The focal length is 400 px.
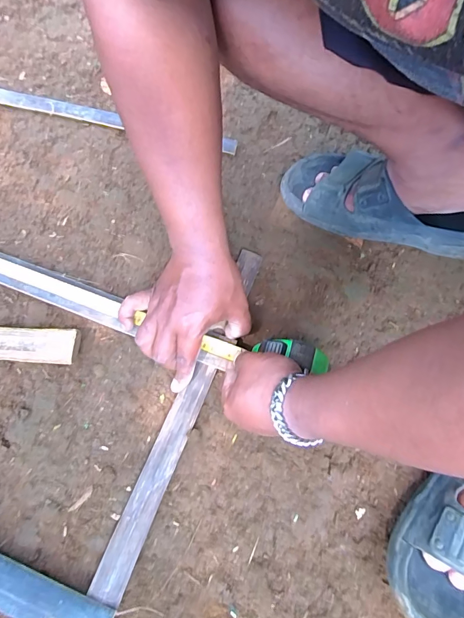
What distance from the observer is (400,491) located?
41.0cm

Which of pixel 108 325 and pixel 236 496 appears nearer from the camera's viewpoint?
pixel 236 496

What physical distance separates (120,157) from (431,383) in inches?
20.56

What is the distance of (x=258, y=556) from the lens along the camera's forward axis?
0.375 meters

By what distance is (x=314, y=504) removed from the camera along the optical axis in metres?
0.396

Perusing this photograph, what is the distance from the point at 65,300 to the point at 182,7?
1.009ft

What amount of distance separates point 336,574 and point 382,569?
1.77 inches

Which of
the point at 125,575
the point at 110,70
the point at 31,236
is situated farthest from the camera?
the point at 31,236

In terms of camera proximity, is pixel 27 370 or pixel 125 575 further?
pixel 27 370

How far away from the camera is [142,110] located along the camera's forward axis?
1.026 feet

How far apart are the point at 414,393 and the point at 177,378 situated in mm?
272

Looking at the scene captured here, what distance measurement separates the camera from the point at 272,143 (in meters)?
0.602

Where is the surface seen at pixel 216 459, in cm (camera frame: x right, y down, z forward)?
(-1.6, 15.5, 40.8)

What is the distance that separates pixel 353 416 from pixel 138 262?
0.341m

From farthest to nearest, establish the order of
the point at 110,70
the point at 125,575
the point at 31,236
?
the point at 31,236 → the point at 125,575 → the point at 110,70

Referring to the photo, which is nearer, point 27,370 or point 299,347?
point 299,347

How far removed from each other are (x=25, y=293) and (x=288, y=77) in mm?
357

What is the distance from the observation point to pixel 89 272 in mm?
489

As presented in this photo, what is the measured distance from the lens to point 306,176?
0.554m

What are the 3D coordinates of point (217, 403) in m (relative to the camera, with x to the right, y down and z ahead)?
(-0.016, 0.104, 0.434)

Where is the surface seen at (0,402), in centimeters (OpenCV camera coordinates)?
(-24.5, 9.8, 41.8)

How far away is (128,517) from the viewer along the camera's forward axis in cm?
37.3

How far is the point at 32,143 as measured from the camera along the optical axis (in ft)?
1.879
